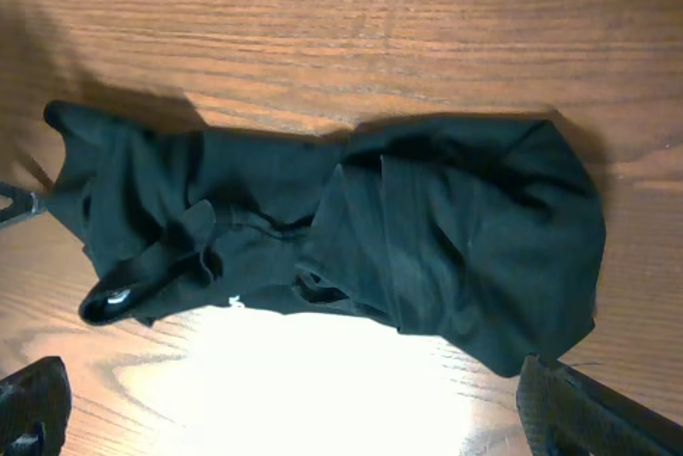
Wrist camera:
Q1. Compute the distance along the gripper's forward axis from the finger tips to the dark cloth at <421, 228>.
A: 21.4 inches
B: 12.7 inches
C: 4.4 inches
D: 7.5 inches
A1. D: 7.5 inches

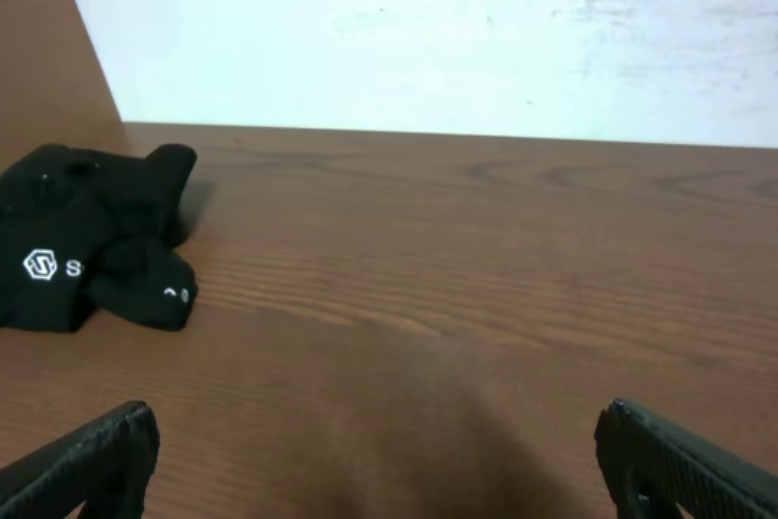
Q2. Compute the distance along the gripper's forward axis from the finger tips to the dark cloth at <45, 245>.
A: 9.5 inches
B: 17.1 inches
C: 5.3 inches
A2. A: 9.5 inches

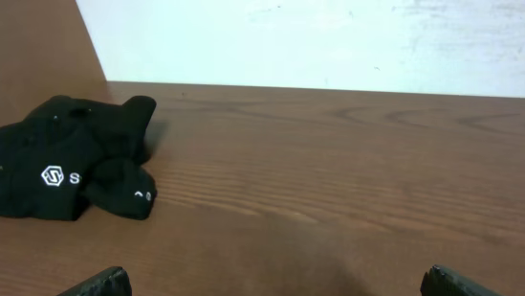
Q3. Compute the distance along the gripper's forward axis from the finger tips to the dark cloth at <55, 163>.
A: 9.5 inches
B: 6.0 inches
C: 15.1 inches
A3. A: 9.5 inches

